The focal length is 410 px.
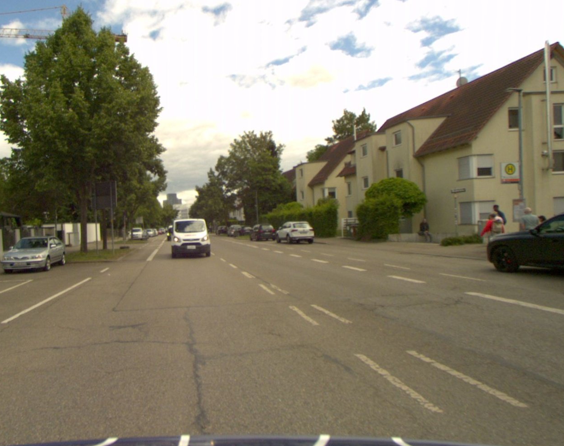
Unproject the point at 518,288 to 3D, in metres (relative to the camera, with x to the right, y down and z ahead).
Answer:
(5.17, 1.53, 11.02)

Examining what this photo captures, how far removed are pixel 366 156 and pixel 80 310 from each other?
33.1 m

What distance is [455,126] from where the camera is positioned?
31031mm

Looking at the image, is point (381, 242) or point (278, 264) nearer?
point (278, 264)

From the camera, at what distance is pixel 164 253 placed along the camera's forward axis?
2484 centimetres

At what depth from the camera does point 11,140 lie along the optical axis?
17.0 meters

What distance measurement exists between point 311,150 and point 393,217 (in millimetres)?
37994

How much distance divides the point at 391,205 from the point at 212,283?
59.3 feet

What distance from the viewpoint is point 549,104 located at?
28462 mm

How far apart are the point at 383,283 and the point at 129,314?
6.88m

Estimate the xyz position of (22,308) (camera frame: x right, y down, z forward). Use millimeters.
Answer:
(-5715, 1889, 7993)

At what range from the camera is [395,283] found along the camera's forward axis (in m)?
12.0

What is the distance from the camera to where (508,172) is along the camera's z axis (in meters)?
17.8

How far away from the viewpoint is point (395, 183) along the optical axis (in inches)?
1152

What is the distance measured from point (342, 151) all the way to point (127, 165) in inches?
1414

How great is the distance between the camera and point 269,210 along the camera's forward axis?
61002mm

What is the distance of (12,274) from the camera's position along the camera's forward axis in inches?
557

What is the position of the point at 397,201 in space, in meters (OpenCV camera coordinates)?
(6.53, -1.28, 27.71)

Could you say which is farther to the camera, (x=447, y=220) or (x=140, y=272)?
(x=447, y=220)

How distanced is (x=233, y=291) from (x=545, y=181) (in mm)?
24690

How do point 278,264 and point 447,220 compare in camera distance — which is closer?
point 278,264

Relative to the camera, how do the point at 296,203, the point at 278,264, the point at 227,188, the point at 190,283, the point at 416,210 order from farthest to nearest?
the point at 227,188, the point at 296,203, the point at 416,210, the point at 278,264, the point at 190,283

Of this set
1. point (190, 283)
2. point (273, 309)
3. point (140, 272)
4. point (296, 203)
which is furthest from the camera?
point (296, 203)
